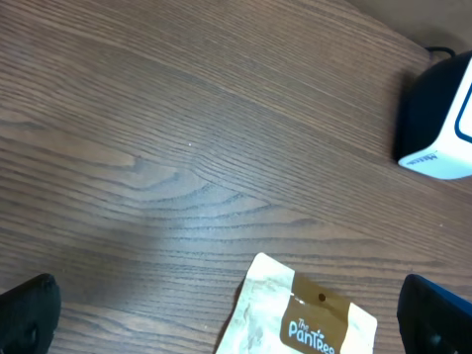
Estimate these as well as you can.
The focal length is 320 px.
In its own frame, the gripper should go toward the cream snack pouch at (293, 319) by 6.2 cm right and 16.7 cm down.
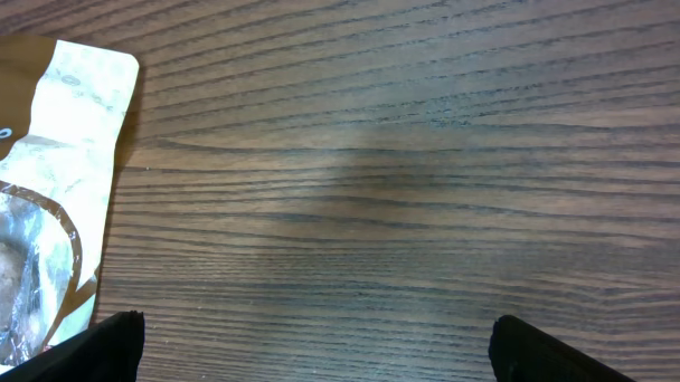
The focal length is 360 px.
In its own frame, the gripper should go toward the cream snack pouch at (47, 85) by 12.9 cm left and 5.0 cm up.
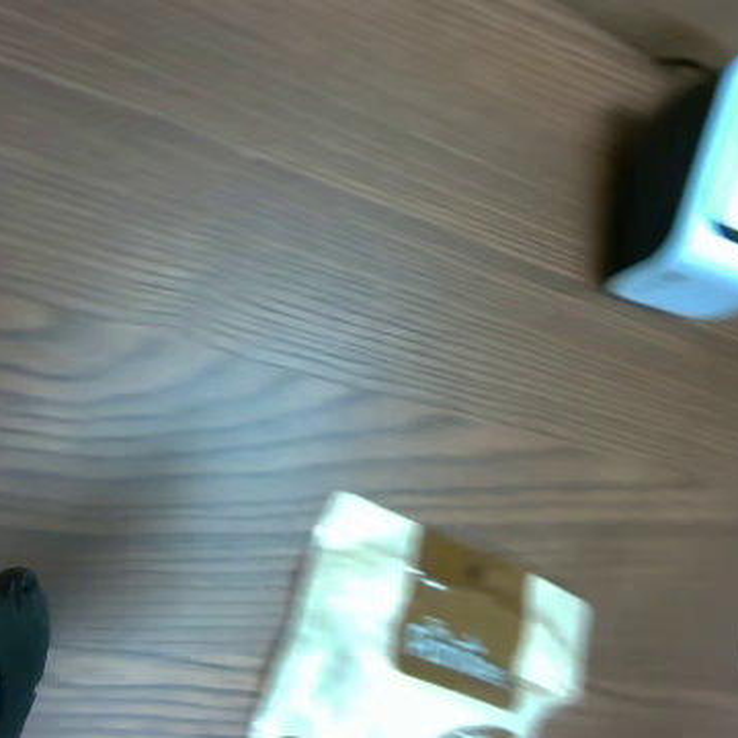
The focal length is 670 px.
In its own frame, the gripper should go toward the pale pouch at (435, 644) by 2.1 cm right and 16.3 cm down.
